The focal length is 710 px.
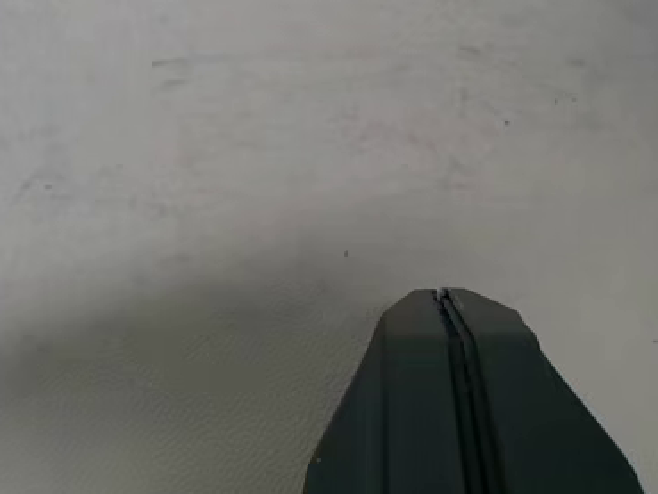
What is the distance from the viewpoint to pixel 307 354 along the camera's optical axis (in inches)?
4.38

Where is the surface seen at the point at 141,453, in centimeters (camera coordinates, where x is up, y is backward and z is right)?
(-2.9, -10.1, -2.6)

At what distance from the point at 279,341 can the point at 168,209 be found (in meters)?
0.04

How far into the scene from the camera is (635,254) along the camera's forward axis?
4.91 inches

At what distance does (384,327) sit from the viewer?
8.6 cm

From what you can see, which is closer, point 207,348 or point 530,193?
point 207,348

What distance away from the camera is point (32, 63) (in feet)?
0.52

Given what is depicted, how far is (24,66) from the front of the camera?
0.16m

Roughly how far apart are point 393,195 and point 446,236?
0.01 metres

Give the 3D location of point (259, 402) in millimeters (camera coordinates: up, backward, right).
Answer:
(-23, -106, -10)

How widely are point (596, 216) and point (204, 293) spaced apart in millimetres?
73

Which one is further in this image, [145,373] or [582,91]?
[582,91]

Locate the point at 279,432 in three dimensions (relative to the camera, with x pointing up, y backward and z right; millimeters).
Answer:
(-27, -103, -7)

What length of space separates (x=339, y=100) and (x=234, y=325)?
5.9cm

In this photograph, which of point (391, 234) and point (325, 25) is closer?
point (391, 234)

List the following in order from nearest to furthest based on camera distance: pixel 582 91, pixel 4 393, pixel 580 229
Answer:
pixel 4 393 → pixel 580 229 → pixel 582 91

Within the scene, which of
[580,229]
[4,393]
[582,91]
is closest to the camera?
[4,393]

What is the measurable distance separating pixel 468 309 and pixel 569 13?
0.12 metres

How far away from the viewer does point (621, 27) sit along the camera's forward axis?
0.564ft

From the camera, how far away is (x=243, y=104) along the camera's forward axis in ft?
0.49

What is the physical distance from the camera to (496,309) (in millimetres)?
87

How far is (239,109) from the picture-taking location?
0.487ft
